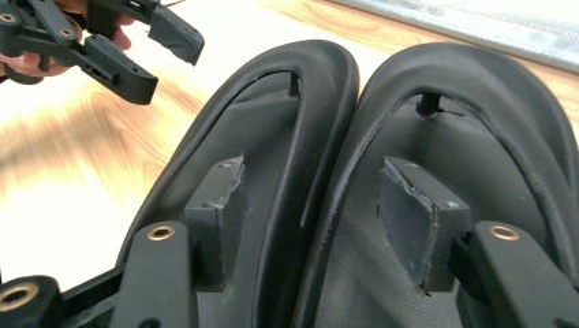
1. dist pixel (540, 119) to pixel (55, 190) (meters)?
It comes to 0.346 m.
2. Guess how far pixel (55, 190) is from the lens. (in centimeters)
About 25.0 cm from the camera.
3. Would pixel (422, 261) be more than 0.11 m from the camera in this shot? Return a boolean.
False
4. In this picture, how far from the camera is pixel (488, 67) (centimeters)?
Estimated at 17.4 cm.
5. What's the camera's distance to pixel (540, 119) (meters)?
Somewhere near 0.154 m.
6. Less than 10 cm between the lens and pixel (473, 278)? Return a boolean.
True
